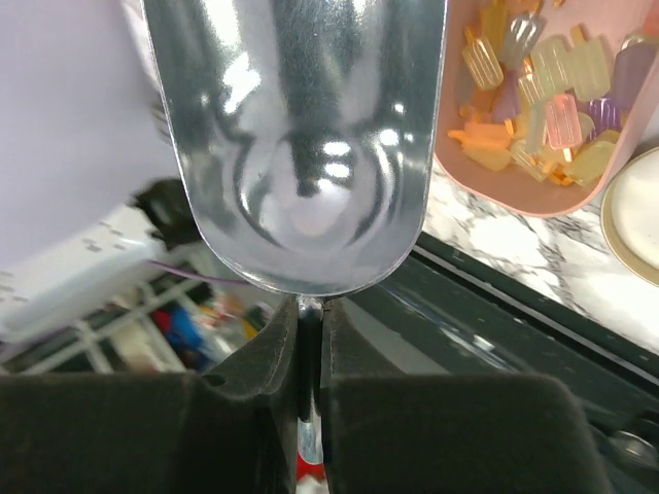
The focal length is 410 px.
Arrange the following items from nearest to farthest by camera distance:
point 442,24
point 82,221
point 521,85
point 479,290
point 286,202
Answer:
point 442,24
point 286,202
point 521,85
point 479,290
point 82,221

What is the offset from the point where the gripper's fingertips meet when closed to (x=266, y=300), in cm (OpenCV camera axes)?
(-12.2, 7.9, 63.8)

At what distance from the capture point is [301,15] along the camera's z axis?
0.075 metres

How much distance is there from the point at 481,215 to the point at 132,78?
65.0 centimetres

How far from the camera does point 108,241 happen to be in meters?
0.464

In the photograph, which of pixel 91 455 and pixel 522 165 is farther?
pixel 522 165

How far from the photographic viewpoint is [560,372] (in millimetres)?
315

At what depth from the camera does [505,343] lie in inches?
13.69

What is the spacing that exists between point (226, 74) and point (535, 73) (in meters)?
0.190

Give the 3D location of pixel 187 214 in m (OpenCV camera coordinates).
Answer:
(-0.179, -0.043, 0.501)

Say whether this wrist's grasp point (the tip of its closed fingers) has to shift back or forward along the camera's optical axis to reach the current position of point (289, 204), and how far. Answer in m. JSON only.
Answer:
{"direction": "back", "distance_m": 0.051}

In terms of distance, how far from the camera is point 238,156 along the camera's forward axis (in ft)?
0.306

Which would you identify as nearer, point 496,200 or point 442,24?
point 442,24

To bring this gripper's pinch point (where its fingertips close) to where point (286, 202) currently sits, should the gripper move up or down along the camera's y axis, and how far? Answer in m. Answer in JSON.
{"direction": "up", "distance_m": 0.031}

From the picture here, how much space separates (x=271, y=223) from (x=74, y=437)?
0.073 m

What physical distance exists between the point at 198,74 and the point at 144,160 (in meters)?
0.771

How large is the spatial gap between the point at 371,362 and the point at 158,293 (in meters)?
2.907

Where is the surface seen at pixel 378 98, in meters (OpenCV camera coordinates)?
(0.010, -0.032, 0.084)

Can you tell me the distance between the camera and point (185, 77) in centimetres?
8.5

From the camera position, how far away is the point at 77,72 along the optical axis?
0.627 metres

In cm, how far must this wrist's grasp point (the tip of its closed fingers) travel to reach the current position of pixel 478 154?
15.8

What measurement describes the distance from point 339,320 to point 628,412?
0.937 ft

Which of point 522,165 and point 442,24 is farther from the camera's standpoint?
point 522,165

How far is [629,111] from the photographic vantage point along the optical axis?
18.7 centimetres

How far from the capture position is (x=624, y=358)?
26.8 centimetres

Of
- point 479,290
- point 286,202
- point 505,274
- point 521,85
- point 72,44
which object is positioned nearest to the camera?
point 286,202

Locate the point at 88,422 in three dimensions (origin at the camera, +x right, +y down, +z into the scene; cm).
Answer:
(-1.9, 1.4, 3.2)
